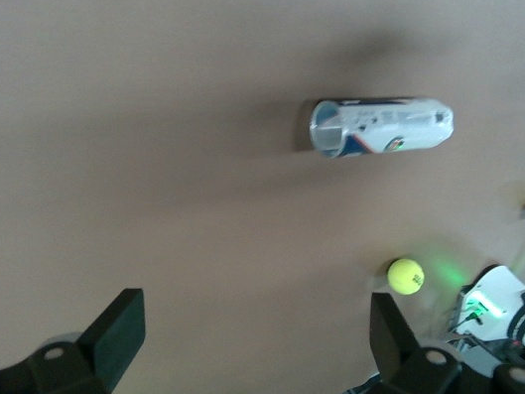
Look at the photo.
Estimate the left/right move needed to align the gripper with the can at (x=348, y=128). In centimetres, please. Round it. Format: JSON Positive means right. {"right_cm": 9}
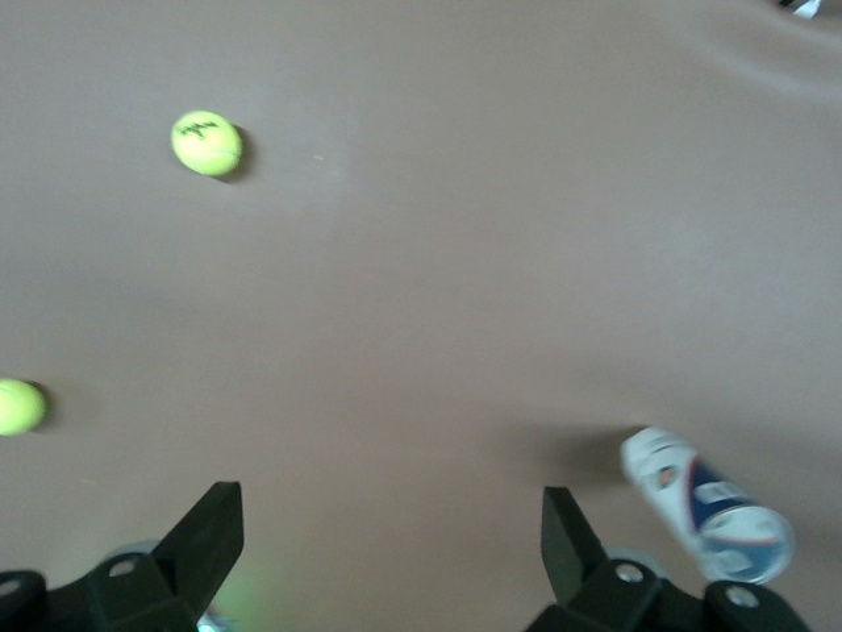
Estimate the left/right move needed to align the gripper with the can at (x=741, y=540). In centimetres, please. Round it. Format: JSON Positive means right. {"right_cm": 28}
